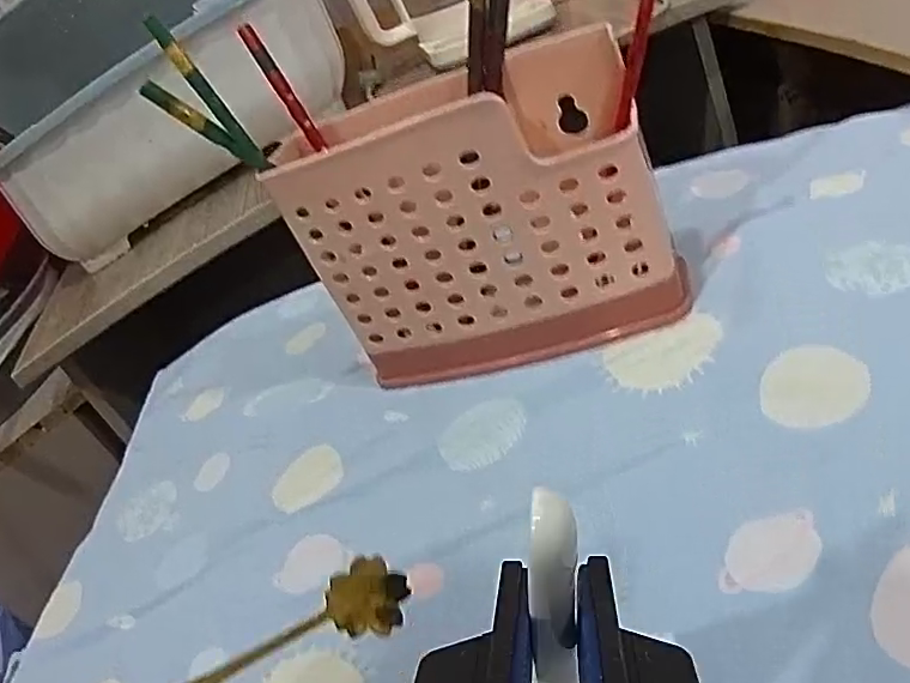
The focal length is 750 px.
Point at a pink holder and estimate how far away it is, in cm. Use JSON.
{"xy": [474, 237], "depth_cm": 35.2}
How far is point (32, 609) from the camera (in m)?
0.792
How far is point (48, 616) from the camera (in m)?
0.380
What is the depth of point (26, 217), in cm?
61.6
